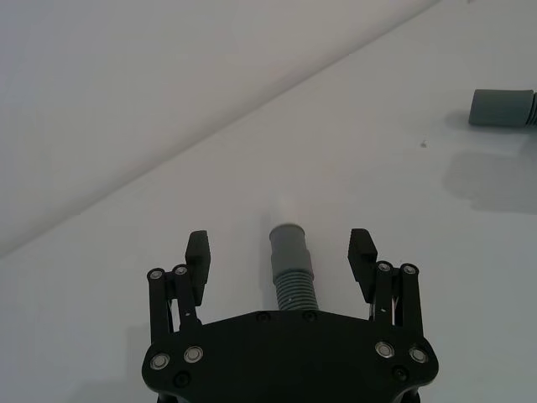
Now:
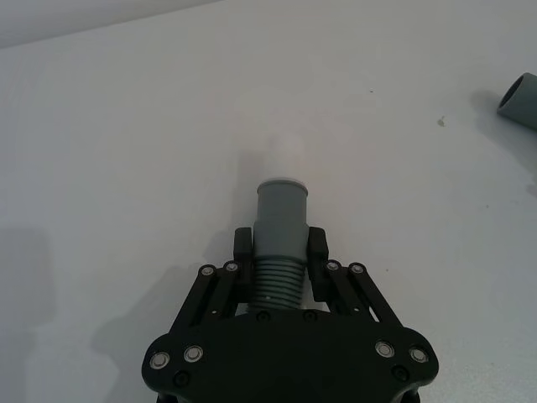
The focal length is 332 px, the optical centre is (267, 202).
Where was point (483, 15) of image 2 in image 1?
[441, 56]
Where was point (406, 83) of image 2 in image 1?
[386, 126]
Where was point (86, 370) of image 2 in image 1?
hidden
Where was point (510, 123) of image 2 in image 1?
[485, 127]
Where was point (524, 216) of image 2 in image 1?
[514, 193]
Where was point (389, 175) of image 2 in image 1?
[386, 194]
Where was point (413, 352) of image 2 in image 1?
on the gripper
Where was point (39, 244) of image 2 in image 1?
hidden
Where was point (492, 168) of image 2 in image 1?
[475, 165]
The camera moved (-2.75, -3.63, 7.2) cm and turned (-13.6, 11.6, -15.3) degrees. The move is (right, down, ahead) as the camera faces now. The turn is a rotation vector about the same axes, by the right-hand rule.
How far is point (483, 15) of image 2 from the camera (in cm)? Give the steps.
In image 1: (441, 56)
Lens distortion: small
Without the rotation = (441, 56) rotated by (13.6, -11.6, 15.3) degrees = (421, 17)
Disparity in x = 421 - 483 = -62 px
Pixels from centre = 421 - 267 = 154 px
Depth = (focal length × move right - pixels from centre × move ahead) / disparity = (332 × (-2.75) - 154 × 7.2) / (-62) = (-913 - 1108.8) / (-62) = -2021.8 / (-62) = 32.6 cm
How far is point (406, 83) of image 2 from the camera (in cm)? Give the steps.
In image 1: (386, 126)
Lens distortion: small
Without the rotation = (386, 126) rotated by (13.6, -11.6, 15.3) degrees = (347, 72)
Disparity in x = 347 - 406 = -59 px
Pixels from centre = 347 - 267 = 80 px
Depth = (focal length × move right - pixels from centre × move ahead) / disparity = (332 × (-2.75) - 80 × 7.2) / (-59) = (-913 - 576) / (-59) = -1489 / (-59) = 25.2 cm
